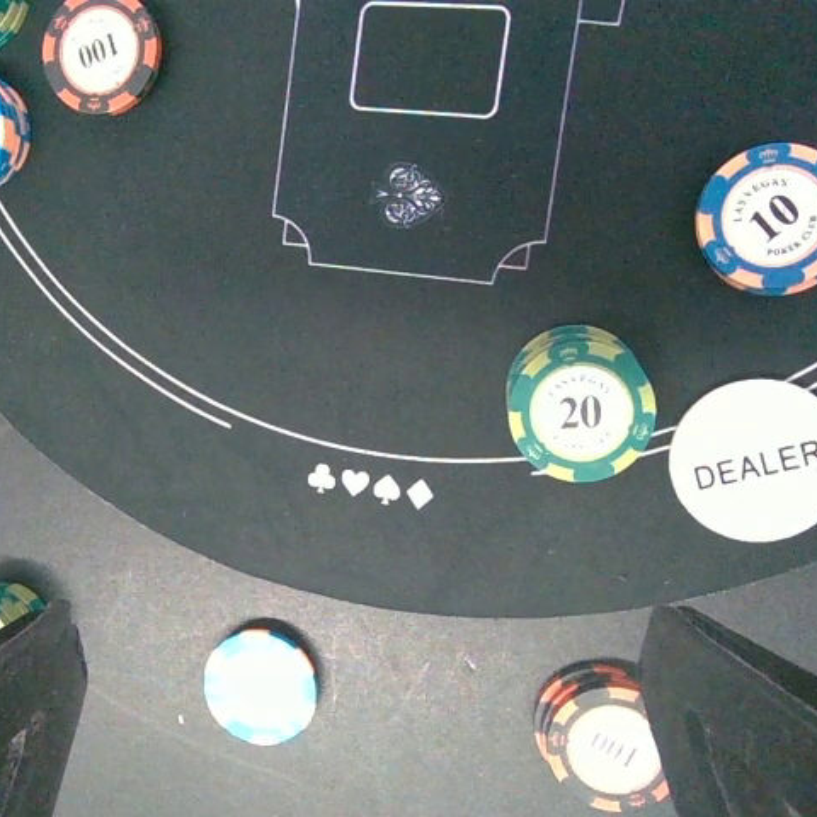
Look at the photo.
The correct sideways move for the gripper to avoid the pale blue-white chip is to the right.
Centring the white DEALER button horizontally in the photo means moving it to the left.
The way the white DEALER button must go, vertically in the frame, to land at the pale blue-white chip is down.
